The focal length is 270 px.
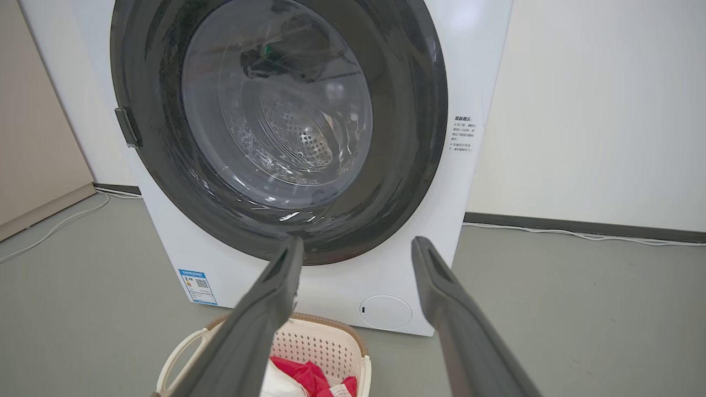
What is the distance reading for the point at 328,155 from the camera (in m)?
0.485

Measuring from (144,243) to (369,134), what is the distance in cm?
102.3

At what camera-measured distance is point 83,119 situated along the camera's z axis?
1.189 metres

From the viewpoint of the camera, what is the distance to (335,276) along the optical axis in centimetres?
58.9

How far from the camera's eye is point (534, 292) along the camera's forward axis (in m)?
0.802

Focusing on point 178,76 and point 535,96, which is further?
point 535,96

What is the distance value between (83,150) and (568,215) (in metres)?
2.191

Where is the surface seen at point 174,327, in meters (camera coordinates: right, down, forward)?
(-0.464, 0.276, 0.692)

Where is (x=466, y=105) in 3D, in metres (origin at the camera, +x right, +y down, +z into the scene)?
(0.156, -0.159, 0.375)

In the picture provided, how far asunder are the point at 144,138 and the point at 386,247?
1.546ft

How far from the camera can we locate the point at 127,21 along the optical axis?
36.6 centimetres

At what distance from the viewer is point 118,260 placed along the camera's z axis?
0.921 meters

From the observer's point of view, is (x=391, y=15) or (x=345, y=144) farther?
(x=345, y=144)

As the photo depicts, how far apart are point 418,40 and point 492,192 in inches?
35.18

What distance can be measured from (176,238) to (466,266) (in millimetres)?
841

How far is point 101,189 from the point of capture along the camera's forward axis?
1371 mm

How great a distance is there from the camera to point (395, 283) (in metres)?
0.573

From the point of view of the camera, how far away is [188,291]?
0.729m

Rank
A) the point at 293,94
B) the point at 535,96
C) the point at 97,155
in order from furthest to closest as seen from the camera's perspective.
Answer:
the point at 97,155 → the point at 535,96 → the point at 293,94

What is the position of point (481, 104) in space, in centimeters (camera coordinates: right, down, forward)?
(17.4, -15.9, 37.1)

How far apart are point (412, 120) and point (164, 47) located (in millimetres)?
380

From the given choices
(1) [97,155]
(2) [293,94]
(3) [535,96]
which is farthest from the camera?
(1) [97,155]
